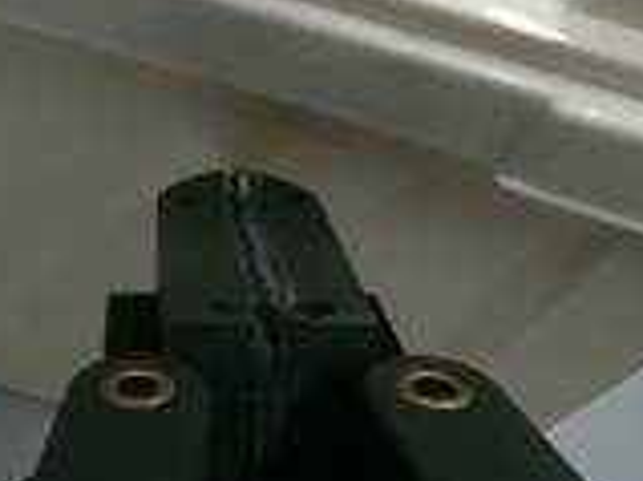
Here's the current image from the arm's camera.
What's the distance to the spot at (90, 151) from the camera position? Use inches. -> 4.1 inches or so.
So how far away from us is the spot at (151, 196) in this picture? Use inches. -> About 4.4 inches from the camera.
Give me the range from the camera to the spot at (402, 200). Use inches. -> Depth: 4.1 inches.
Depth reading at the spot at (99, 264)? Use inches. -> Depth: 5.3 inches.
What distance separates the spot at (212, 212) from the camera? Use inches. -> Somewhere near 3.7 inches.
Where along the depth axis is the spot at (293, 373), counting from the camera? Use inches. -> The spot at (293, 373) sits about 3.1 inches away.
